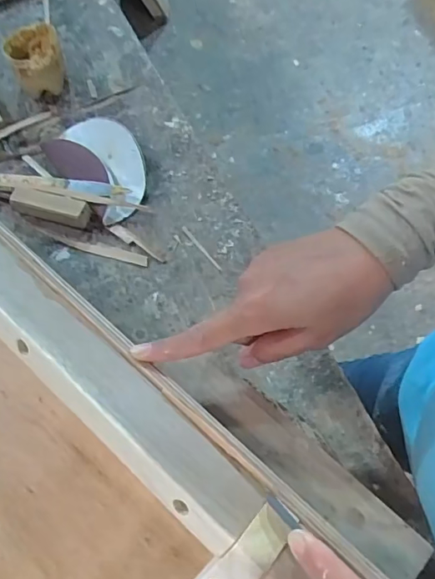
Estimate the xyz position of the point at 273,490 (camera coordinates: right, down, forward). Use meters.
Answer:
(0.031, 0.113, 0.274)

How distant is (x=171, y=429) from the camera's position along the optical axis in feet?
0.916

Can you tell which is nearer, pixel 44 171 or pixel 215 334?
pixel 215 334

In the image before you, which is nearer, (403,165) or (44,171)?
(44,171)

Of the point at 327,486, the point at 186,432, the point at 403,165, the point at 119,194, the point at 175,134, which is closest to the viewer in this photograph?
the point at 186,432

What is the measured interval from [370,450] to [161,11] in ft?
6.726

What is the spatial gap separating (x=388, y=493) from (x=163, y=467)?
0.202 meters

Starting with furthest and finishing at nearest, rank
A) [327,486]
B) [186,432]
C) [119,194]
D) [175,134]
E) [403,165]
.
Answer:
[403,165], [175,134], [119,194], [327,486], [186,432]

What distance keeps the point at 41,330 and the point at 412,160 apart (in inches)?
57.92

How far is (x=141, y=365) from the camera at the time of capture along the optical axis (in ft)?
0.994

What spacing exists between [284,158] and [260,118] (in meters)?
0.217

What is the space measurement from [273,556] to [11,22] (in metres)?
0.634

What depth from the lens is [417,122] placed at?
164.5cm

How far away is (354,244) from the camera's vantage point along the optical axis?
29.0cm

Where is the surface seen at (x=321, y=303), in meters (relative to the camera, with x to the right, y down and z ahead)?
(0.059, 0.008, 0.285)

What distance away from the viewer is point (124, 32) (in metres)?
0.580

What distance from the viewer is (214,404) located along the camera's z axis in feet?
1.081

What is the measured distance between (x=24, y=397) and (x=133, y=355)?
0.109 m

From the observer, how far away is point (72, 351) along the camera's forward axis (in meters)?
0.293

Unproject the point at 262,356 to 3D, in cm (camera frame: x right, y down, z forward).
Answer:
(3.0, 4.4, 32.6)

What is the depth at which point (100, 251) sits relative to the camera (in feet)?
1.512

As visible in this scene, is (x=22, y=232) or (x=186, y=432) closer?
(x=186, y=432)

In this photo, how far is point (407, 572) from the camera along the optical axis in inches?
11.33
